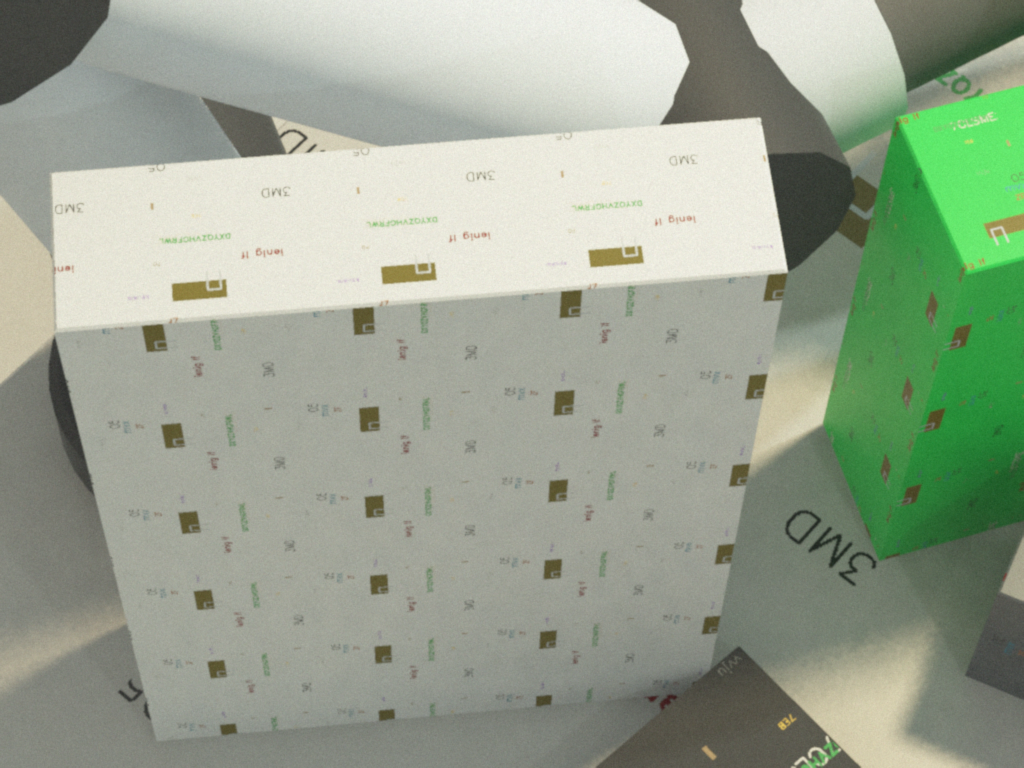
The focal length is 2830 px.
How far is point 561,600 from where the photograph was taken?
929mm

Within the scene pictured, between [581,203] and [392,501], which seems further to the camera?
[392,501]

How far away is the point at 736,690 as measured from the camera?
98.9 cm

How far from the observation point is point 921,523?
101.8 centimetres

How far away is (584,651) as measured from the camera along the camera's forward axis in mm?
968

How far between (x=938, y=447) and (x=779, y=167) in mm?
125

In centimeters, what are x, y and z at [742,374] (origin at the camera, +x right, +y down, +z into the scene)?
(6.6, -0.3, 80.6)

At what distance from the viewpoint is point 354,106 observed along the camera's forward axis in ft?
2.76

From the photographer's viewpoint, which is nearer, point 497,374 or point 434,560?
point 497,374

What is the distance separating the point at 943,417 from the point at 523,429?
18.7 centimetres

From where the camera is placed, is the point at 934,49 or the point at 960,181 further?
the point at 934,49

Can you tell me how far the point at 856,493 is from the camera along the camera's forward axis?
1.04m

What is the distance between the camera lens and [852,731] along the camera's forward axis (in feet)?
3.30

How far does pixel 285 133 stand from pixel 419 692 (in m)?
0.26

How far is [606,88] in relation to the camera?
2.905 ft

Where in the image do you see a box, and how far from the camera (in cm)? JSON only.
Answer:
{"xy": [420, 416], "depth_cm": 80.8}

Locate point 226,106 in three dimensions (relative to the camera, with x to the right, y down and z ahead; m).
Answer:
(-0.097, -0.095, 0.966)

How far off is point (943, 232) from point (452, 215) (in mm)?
182
